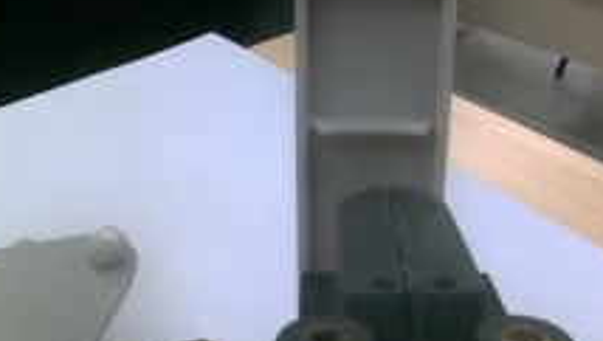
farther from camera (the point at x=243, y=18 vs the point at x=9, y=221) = The point at x=243, y=18.
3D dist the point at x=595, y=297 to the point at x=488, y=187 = 3 in.
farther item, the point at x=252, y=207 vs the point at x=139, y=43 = The point at x=139, y=43.
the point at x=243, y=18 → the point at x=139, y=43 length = 8 in.
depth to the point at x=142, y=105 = 16 in.
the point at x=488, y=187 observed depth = 13 in.
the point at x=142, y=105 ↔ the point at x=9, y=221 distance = 5 in.
